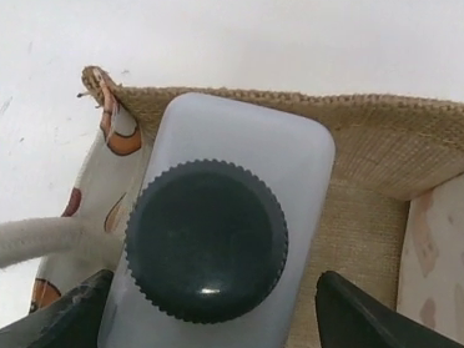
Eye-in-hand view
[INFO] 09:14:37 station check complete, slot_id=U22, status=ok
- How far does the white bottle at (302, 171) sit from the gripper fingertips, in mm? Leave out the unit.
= 49
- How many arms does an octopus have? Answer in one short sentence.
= An octopus has eight arms.
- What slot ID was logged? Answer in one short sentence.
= The logged slot ID is U22.
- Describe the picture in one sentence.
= A pale bottle with a dark, ridged lid is seen from above over an open fabric bin with a patterned side, with dark gripper fingers at the bottom edge.
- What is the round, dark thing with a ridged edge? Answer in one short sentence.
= It is a bottle cap.
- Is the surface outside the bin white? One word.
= Yes
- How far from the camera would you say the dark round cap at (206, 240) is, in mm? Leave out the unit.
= 102
